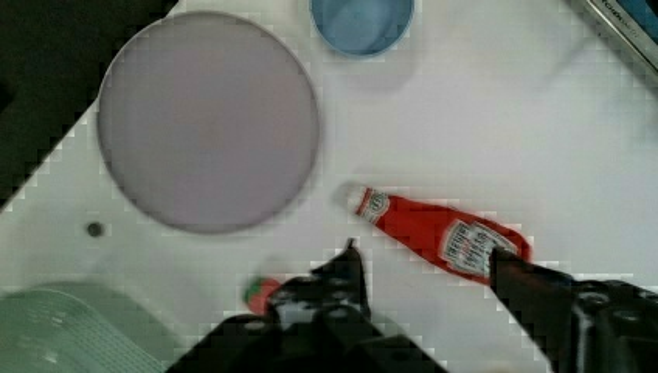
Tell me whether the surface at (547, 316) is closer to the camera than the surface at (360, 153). yes
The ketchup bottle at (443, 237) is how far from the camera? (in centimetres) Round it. about 54 centimeters
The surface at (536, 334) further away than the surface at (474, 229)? no
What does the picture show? A top-down view of a white table with a round greyish plate, a blue cup, a red squeeze tube or bottle, a small strawberry-like item and a green container, with black gripper fingers at the bottom.
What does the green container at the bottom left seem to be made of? Plastic, by the look of it
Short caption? Robot gripper above a white tabletop
